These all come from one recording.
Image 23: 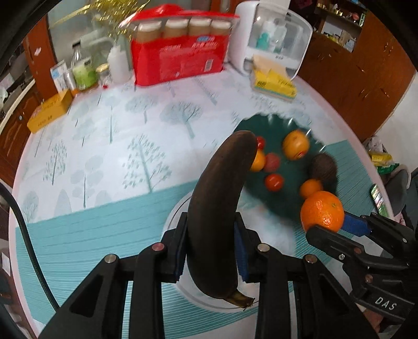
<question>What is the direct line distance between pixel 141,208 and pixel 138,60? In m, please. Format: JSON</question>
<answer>{"result_m": 0.353}</answer>
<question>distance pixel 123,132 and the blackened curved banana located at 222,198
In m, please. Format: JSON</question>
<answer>{"result_m": 0.285}</answer>
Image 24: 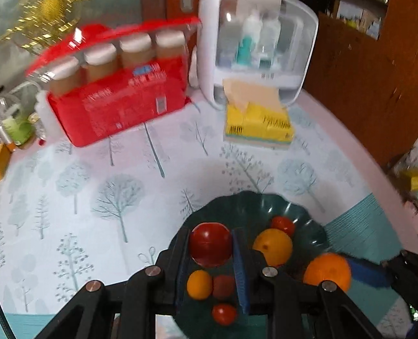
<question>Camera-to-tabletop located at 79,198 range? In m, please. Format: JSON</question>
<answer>{"result_m": 0.293}</answer>
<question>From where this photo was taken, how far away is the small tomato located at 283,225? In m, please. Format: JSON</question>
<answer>{"result_m": 0.251}</answer>
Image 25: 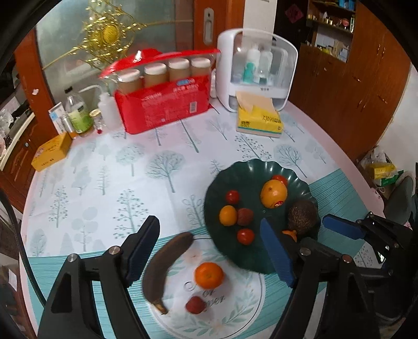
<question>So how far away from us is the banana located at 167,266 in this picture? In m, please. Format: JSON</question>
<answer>{"result_m": 0.219}</answer>
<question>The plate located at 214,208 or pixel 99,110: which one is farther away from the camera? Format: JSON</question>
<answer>{"result": "pixel 99,110"}</answer>
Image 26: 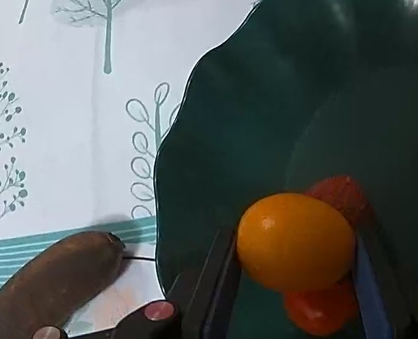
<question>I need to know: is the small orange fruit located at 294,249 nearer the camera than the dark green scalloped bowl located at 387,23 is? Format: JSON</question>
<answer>{"result": true}</answer>
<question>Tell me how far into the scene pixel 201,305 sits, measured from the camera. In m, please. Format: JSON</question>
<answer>{"result_m": 0.083}</answer>
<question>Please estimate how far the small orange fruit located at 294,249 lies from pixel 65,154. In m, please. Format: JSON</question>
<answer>{"result_m": 0.154}</answer>
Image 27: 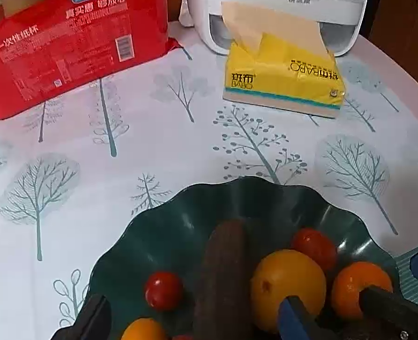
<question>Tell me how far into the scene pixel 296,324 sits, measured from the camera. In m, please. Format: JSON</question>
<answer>{"result_m": 0.091}</answer>
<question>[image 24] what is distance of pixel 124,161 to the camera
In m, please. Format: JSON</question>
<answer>{"result_m": 0.349}</answer>
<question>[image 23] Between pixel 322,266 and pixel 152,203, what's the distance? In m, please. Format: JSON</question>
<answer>{"result_m": 0.226}</answer>
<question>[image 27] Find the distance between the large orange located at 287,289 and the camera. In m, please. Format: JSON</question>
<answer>{"result_m": 0.151}</answer>
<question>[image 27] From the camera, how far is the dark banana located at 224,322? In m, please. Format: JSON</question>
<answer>{"result_m": 0.140}</answer>
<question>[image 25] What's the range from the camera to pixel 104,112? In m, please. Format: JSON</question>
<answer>{"result_m": 0.410}</answer>
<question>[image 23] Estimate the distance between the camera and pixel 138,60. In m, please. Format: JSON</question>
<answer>{"result_m": 0.294}</answer>
